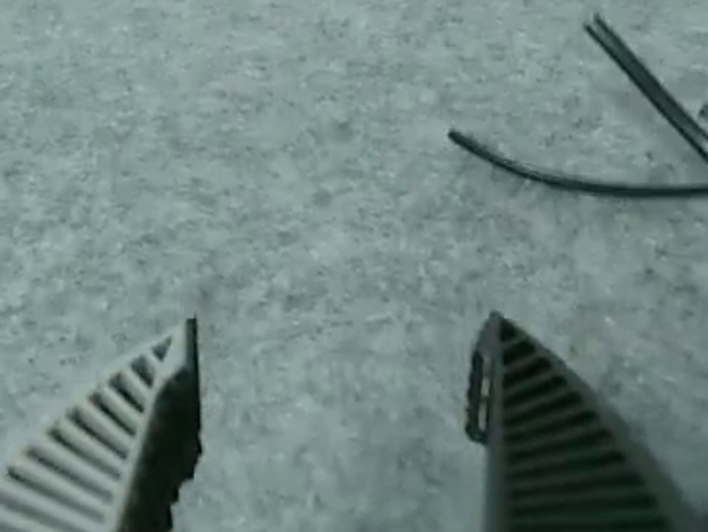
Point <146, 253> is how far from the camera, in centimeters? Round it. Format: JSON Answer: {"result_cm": 26}
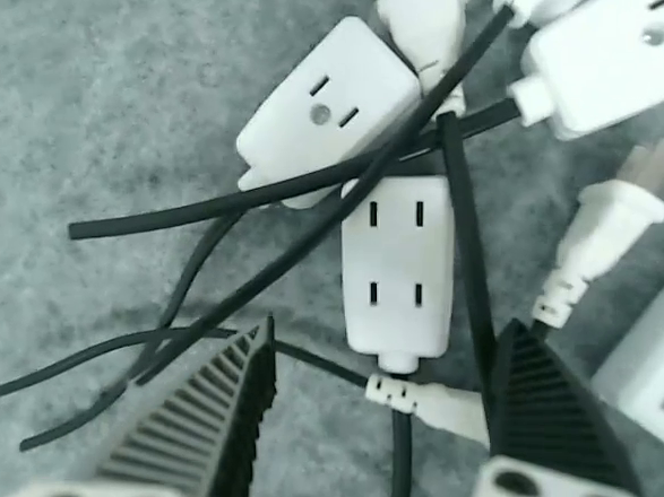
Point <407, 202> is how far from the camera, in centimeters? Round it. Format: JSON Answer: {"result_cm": 14}
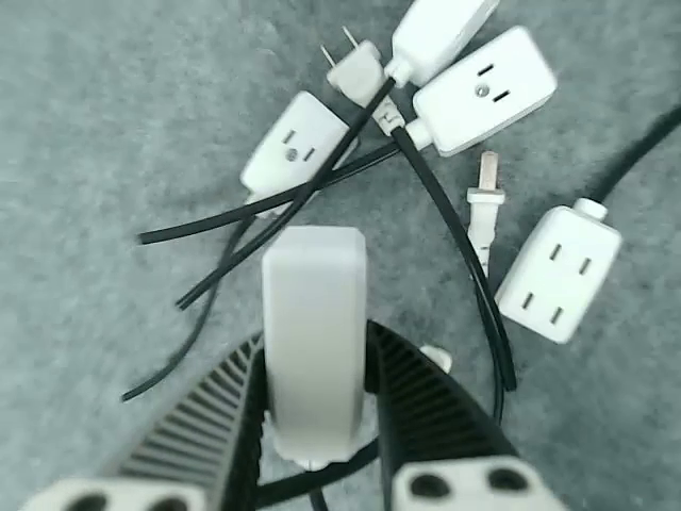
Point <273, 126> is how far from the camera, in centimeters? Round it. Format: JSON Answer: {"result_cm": 23}
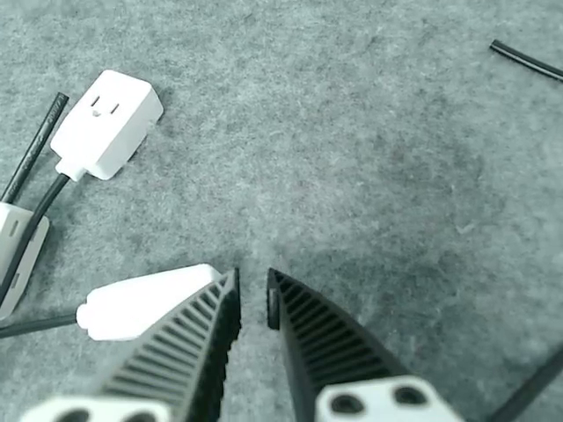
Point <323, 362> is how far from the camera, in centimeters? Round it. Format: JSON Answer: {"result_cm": 9}
